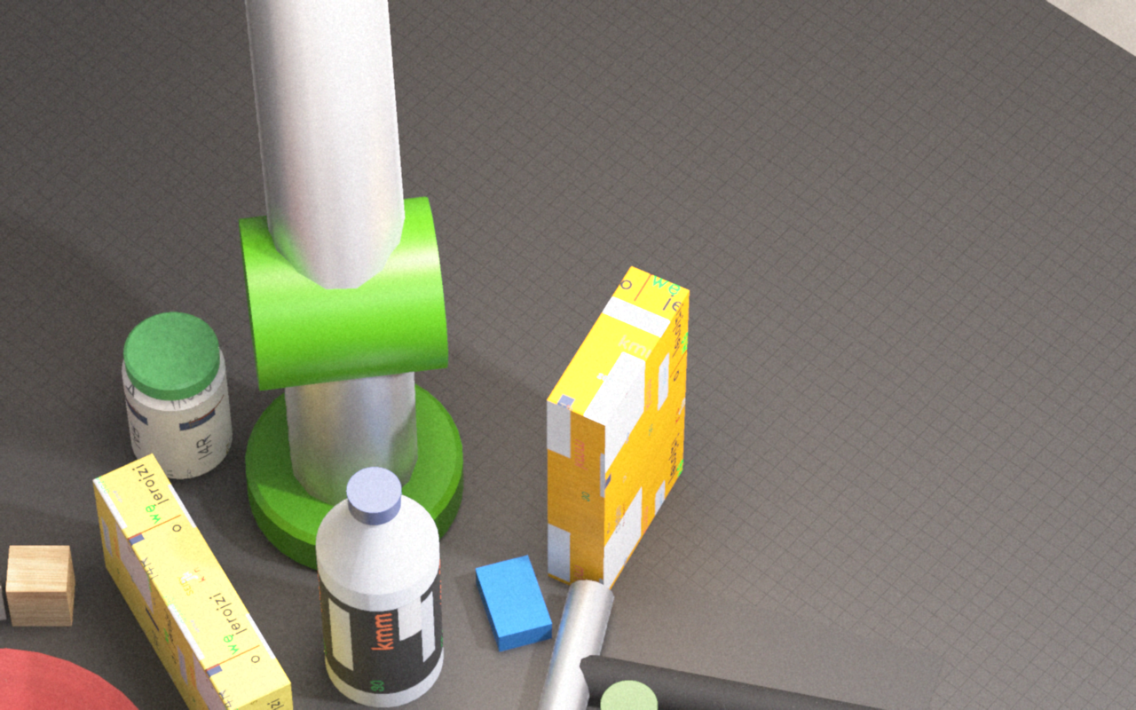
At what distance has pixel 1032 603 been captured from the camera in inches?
107.30

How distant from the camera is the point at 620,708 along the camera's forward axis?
2459 millimetres

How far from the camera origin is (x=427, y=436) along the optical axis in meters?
2.750

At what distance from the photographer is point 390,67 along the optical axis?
251.2 centimetres

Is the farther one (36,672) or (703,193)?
(703,193)

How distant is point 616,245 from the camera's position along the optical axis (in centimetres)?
287.5

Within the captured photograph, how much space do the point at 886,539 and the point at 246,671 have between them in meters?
0.408

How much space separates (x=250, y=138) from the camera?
2.922 metres

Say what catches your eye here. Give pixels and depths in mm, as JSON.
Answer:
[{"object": "block", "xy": [513, 603], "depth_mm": 2705}]

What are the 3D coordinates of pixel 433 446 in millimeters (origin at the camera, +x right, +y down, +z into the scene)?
(-79, 54, 2746)

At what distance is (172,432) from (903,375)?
0.446m

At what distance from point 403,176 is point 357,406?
0.306m

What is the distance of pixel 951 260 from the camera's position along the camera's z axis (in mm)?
2868

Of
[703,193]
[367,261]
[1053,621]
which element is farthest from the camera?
[703,193]

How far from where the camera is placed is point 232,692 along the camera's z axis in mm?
2580

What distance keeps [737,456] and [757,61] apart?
30.3cm

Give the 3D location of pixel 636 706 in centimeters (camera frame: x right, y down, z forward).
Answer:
(3.6, 18.6, 246.0)

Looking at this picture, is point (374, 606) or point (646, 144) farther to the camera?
point (646, 144)
